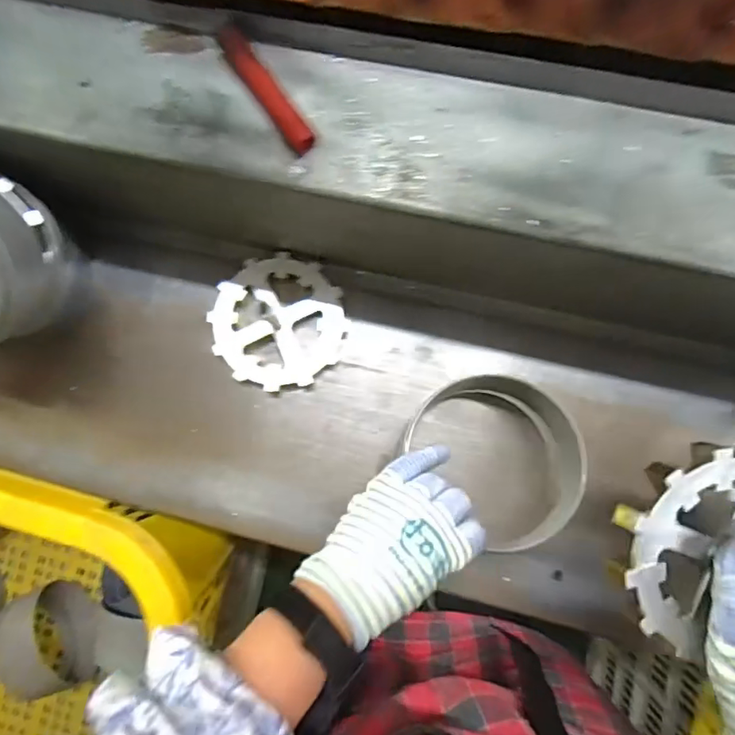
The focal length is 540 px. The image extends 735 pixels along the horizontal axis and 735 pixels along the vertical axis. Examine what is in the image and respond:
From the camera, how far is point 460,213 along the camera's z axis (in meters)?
0.33

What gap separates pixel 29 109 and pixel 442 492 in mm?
383

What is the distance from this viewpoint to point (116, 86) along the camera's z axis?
0.34m

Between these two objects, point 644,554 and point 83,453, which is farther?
point 83,453

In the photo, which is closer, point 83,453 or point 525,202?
point 525,202

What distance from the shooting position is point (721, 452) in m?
0.32

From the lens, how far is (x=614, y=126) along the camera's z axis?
0.33 meters

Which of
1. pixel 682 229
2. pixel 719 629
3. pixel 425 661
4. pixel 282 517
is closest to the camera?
pixel 719 629

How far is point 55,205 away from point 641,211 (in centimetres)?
43.9

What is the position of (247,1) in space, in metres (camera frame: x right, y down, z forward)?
(-0.073, -0.219, 0.324)

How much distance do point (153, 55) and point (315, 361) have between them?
0.26 meters

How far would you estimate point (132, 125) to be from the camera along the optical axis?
1.110 feet

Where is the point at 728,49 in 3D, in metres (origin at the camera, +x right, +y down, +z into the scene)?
(0.190, -0.169, 0.309)

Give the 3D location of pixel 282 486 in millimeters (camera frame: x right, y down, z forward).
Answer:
(-82, 114, 501)

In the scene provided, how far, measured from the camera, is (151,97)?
33.9 cm

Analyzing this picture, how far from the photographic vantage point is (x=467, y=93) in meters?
0.34

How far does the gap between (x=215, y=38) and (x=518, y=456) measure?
40.6 centimetres

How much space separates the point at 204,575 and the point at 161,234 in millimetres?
371

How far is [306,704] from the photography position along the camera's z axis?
31.0cm

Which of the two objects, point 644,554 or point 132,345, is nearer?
point 644,554

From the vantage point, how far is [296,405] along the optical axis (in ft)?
1.65

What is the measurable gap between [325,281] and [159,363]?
188mm

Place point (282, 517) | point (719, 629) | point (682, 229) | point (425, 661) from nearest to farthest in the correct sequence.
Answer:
point (719, 629) < point (682, 229) < point (282, 517) < point (425, 661)
